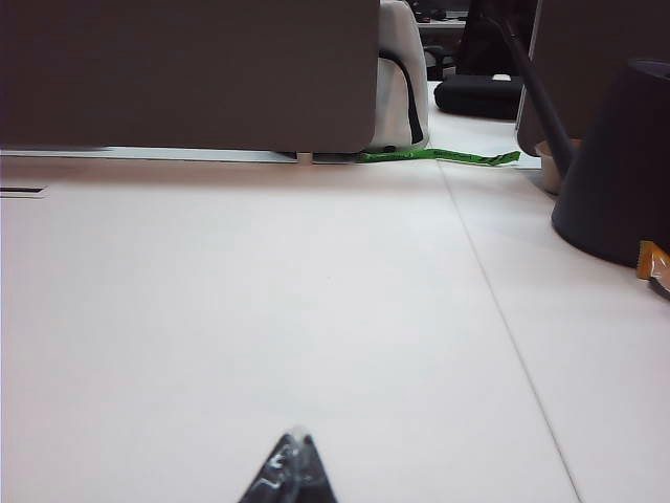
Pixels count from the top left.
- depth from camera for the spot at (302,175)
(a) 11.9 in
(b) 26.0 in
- (b) 26.0 in
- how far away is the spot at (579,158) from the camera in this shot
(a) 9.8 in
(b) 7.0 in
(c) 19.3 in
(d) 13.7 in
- (c) 19.3 in
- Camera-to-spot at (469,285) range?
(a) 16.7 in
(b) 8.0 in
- (a) 16.7 in
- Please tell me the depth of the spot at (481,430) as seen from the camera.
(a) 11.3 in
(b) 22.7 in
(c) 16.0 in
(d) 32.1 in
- (a) 11.3 in
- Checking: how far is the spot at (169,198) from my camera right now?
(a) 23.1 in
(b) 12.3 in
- (a) 23.1 in
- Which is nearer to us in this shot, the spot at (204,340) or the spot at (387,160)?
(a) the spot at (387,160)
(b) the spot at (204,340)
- (b) the spot at (204,340)
